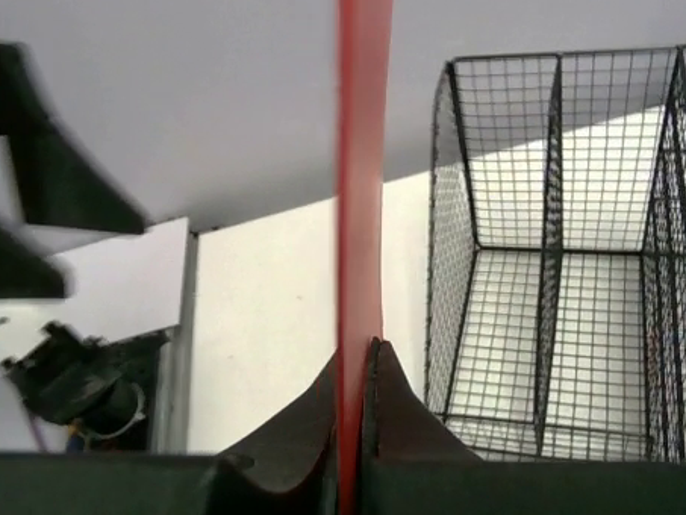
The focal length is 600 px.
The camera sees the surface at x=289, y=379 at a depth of 64.3cm.
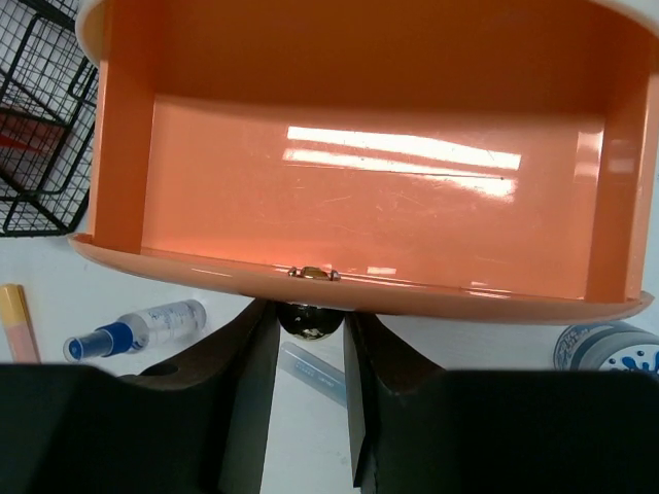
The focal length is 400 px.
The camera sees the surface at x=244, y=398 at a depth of 8.8cm.
